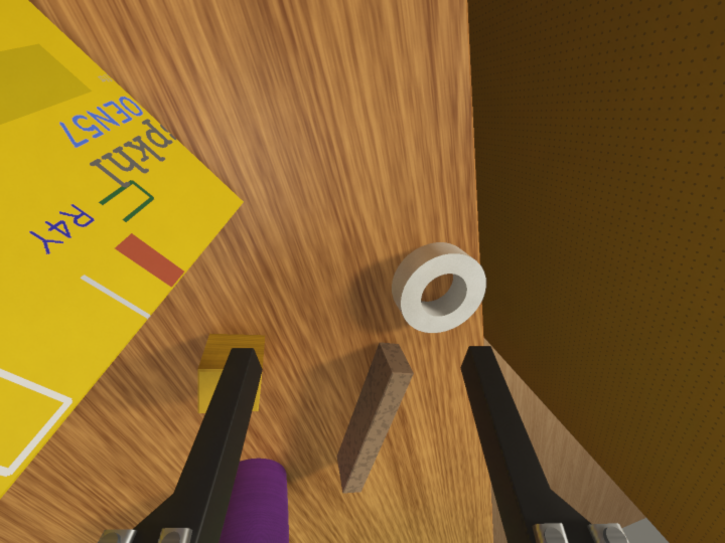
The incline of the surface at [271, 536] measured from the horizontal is 89°.
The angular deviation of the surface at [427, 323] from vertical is 90°.
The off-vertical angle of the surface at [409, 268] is 1°.
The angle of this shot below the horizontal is 60°.
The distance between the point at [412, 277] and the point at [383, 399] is 88 millimetres.
